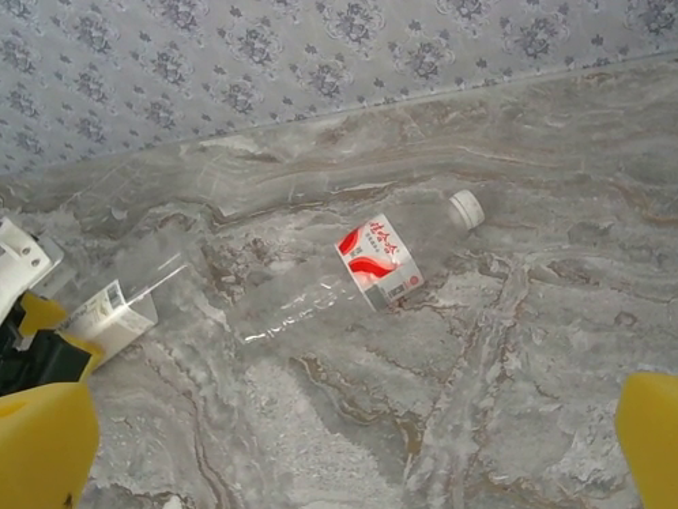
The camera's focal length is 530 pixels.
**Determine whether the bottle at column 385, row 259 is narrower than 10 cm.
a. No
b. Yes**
b.

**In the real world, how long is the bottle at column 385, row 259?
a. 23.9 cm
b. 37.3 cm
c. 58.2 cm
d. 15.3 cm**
a.

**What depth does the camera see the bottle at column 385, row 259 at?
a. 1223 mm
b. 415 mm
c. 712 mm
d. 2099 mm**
b.

